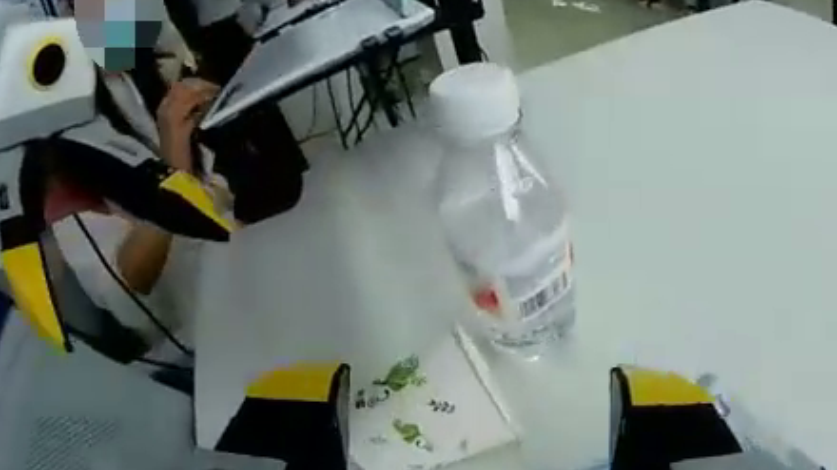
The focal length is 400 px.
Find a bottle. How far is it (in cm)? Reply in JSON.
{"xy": [501, 202], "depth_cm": 15.4}
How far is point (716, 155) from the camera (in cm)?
33.8
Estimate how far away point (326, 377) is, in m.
0.094
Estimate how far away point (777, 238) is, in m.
0.248
